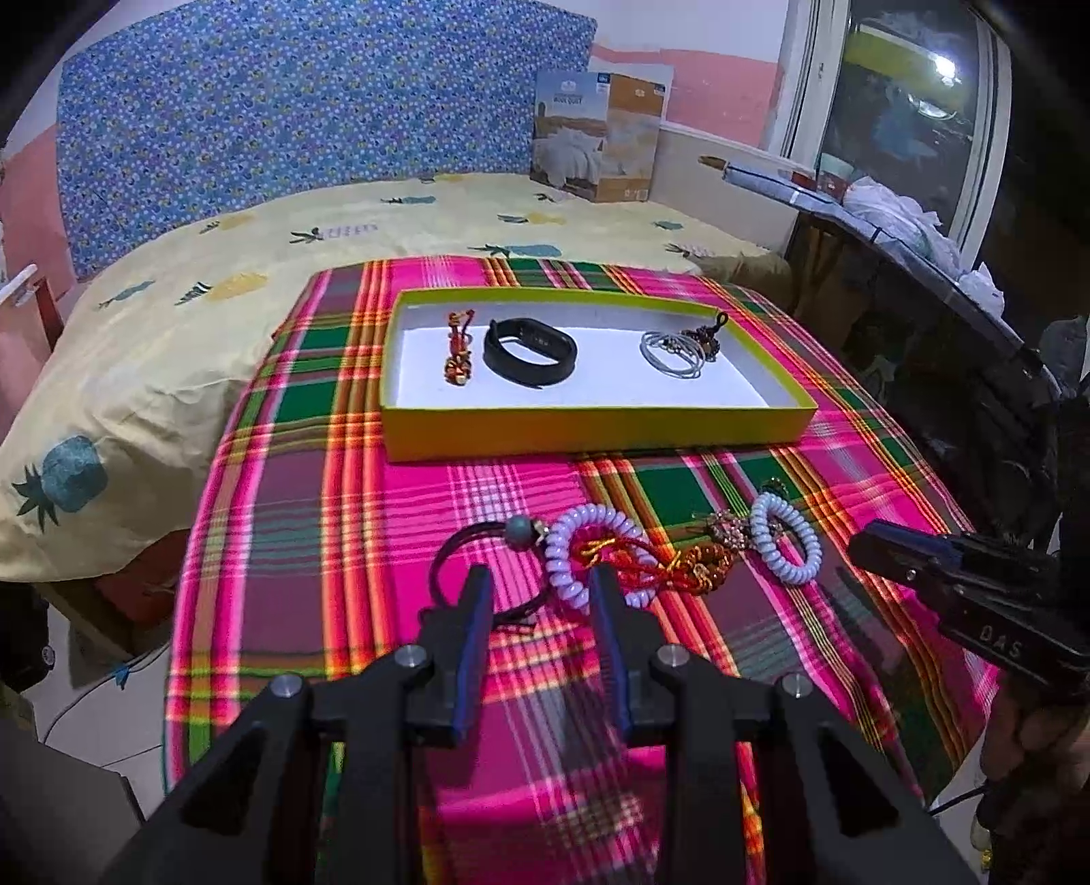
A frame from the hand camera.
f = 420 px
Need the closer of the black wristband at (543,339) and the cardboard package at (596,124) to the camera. The black wristband is the nearer one.
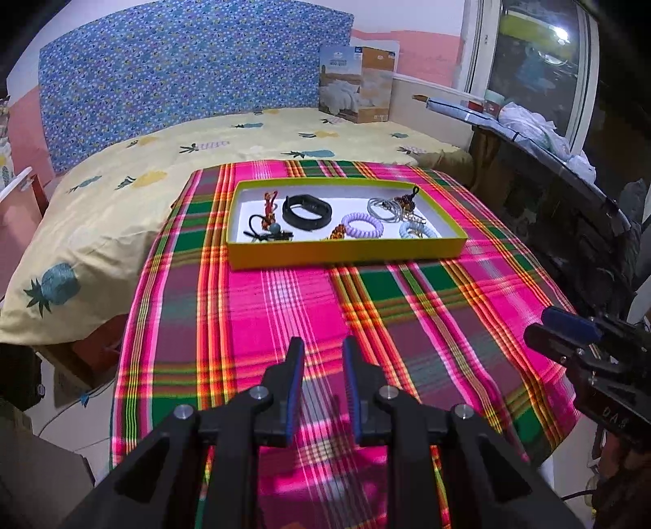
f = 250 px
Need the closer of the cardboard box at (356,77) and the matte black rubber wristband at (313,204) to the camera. The matte black rubber wristband is the nearer one.
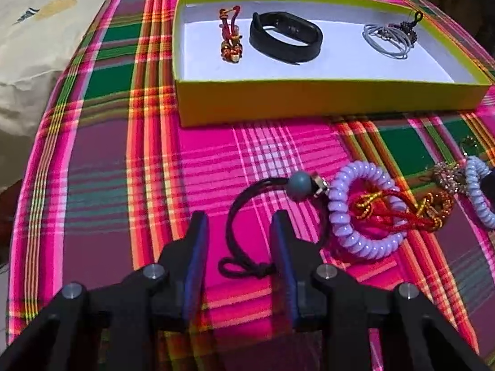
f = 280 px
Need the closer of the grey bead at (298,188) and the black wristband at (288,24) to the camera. The grey bead is the nearer one.
